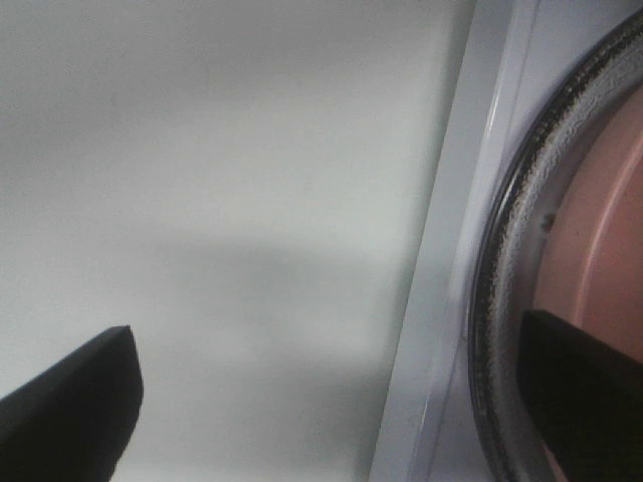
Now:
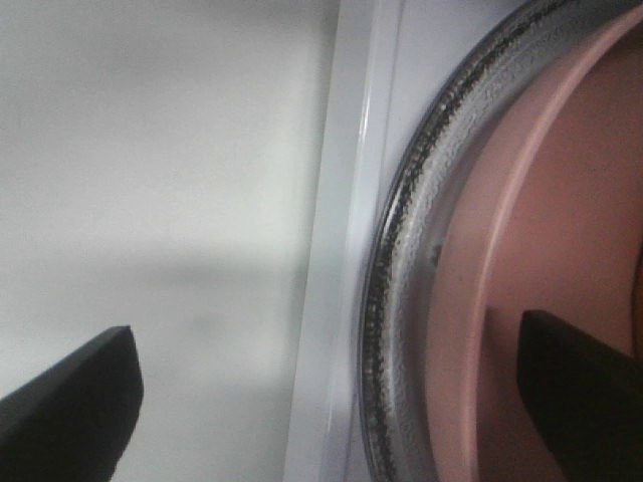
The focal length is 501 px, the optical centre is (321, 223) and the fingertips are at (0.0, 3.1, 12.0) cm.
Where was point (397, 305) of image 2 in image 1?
[508, 270]
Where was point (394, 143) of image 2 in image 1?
[520, 119]
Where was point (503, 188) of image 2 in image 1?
[624, 159]
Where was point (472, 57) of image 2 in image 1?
[601, 46]
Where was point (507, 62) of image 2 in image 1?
[632, 53]
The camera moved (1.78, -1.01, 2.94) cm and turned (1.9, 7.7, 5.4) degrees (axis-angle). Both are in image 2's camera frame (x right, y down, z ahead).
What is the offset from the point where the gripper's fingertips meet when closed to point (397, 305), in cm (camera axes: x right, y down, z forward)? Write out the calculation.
Same point in image 1: (508, 270)
Lens distortion: small
Corrected for the turn = (508, 270) rotated by (-1.9, -7.7, -5.4) degrees = (439, 271)
Disparity in x = 439 - 397 = 42 px
Pixels from centre = 439 - 321 = 118 px
Depth = (focal length × move right - pixels from centre × move ahead) / disparity = (501 × 1.78 - 118 × 2.94) / 42 = (891.78 - 346.92) / 42 = 544.86 / 42 = 13.0 cm
Right of the camera = (x - centre x) × depth / focal length = (397 - 321) × 13.0 / 501 = 2.0 cm
Down from the camera = (y - centre y) × depth / focal length = (305 - 223) × 13.0 / 501 = 2.1 cm
From the fingertips = (right, down, depth) - fingertips = (2.0, 2.1, 13.0) - (0.0, 3.1, 12.0) = (2.0, -1.0, 1.0) cm
If I closed now, would that point be between the fingertips? maybe
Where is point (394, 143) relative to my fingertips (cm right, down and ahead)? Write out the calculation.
Same point in image 1: (520, 119)
Lens distortion: small
Corrected for the turn = (520, 119) rotated by (-1.9, -7.7, -5.4) degrees = (435, 126)
Disparity in x = 435 - 394 = 41 px
Pixels from centre = 435 - 321 = 114 px
Depth = (focal length × move right - pixels from centre × move ahead) / disparity = (501 × 1.78 - 114 × 2.94) / 41 = (891.78 - 335.16) / 41 = 556.62 / 41 = 13.6 cm
Right of the camera = (x - centre x) × depth / focal length = (394 - 321) × 13.6 / 501 = 2.0 cm
Down from the camera = (y - centre y) × depth / focal length = (143 - 223) × 13.6 / 501 = -2.2 cm
From the fingertips = (right, down, depth) - fingertips = (2.0, -2.2, 13.6) - (0.0, 3.1, 12.0) = (2.0, -5.3, 1.6) cm
If I closed now, would that point be between the fingertips? no
